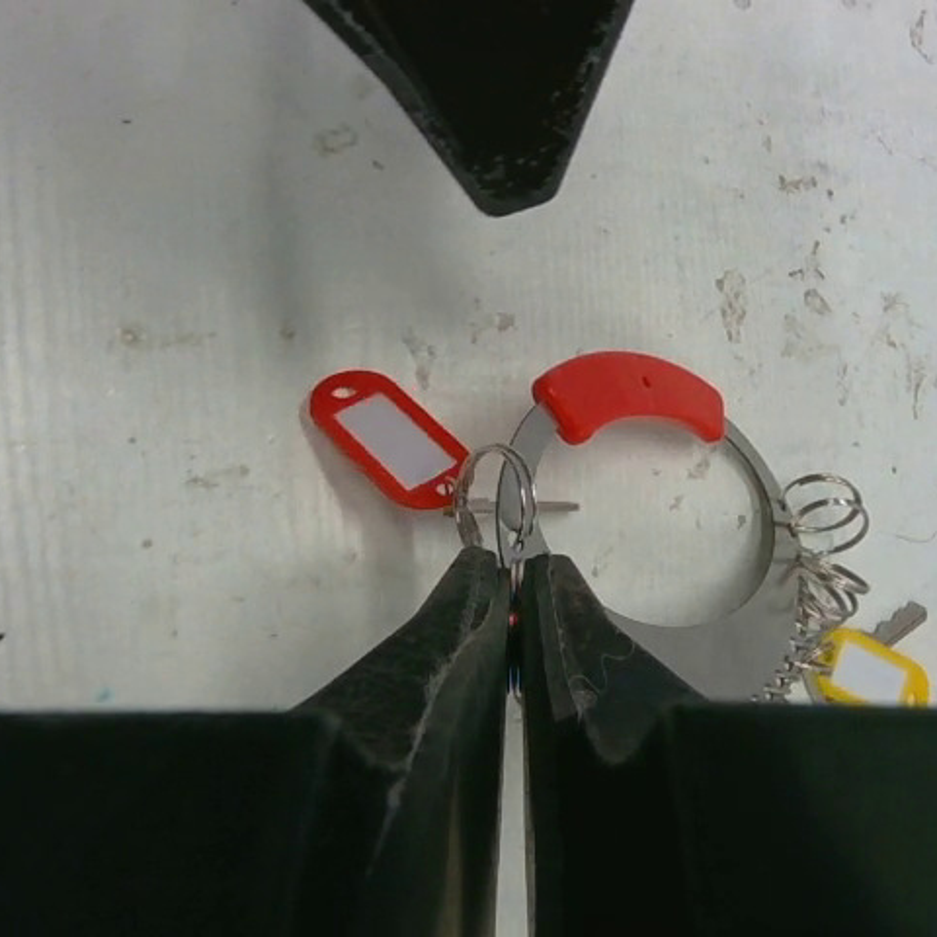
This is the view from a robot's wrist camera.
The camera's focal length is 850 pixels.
Question: In a pixel editor, which arrow, left or right, would you hold to drag a marker placed on the red-tagged key near (373,420) over to the yellow tag near (873,678)?
Answer: right

Question: If the camera swivels sideways, in which direction, right or left, is the yellow tag near (873,678) lost before it is ever centred?
Answer: left

Question: If the photo is trimmed a little at a time from the bottom, which of the red-tagged key near (373,420) or the yellow tag near (873,678) gets cut off first?
Answer: the yellow tag

Question: If objects in the photo were listed from top to bottom, which of the yellow tag near (873,678) or the red-tagged key near (373,420) would come earlier?
Answer: the red-tagged key

